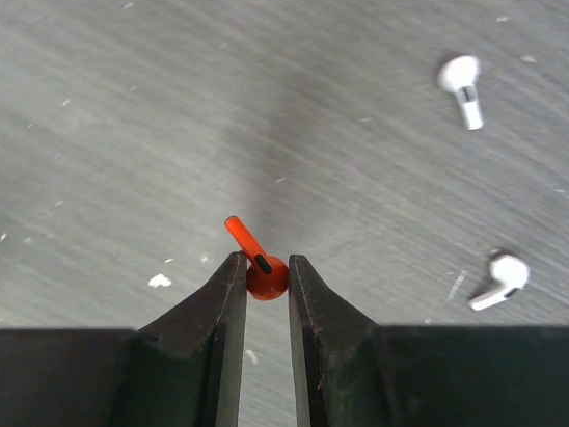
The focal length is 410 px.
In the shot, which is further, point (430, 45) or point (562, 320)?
point (562, 320)

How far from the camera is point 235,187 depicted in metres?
0.197

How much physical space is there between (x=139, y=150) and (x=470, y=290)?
0.590 ft

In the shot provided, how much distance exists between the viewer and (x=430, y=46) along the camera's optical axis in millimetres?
180

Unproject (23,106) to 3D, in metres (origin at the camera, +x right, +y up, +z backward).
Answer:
(-0.123, 0.050, -0.187)

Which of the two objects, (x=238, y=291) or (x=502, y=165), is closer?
(x=238, y=291)

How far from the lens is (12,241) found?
20.4 centimetres

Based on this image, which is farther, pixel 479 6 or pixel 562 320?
pixel 562 320

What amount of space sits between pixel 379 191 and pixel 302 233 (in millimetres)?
42

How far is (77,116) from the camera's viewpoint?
0.617 ft

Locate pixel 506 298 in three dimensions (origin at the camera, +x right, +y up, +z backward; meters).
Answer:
(0.108, -0.041, -0.200)

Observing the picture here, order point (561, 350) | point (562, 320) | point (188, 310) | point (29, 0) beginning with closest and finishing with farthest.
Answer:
point (561, 350) < point (188, 310) < point (29, 0) < point (562, 320)

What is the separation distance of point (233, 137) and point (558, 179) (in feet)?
0.511

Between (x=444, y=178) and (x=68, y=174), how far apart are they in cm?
18.2

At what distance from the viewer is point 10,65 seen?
182mm

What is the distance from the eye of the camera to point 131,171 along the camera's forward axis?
0.195 metres

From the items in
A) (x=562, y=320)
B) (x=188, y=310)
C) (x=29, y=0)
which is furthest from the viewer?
(x=562, y=320)

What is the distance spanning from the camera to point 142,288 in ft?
0.692

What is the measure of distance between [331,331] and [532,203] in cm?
16.7

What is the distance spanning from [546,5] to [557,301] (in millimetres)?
143

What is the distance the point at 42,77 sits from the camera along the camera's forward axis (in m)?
0.183

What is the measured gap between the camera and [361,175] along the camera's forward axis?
196 mm

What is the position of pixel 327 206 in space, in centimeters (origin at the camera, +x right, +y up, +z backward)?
(2.1, 0.4, -20.0)
